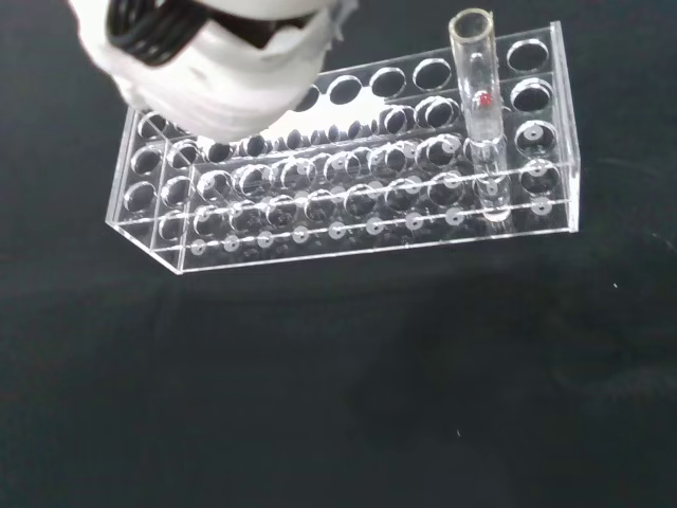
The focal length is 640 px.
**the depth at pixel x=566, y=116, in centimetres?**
29.8 centimetres

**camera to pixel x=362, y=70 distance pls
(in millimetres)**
347 millimetres

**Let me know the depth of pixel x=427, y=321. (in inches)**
13.9 inches

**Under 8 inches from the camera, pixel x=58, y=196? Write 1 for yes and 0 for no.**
0

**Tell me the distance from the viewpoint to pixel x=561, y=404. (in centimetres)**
31.5 centimetres

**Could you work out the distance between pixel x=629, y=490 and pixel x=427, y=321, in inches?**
4.9 inches

